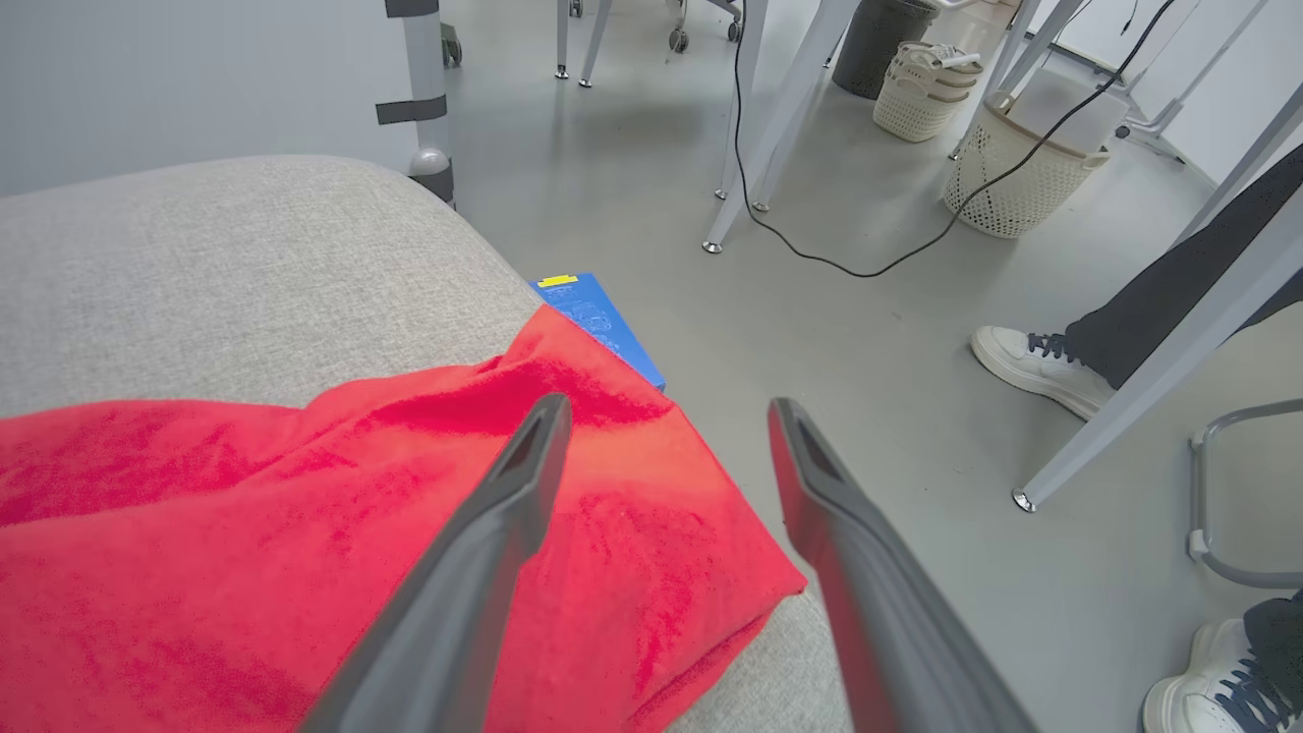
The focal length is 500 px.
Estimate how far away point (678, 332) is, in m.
1.017
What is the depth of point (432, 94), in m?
0.513
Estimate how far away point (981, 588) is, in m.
0.753
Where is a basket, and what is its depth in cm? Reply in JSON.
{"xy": [911, 115], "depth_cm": 177.2}
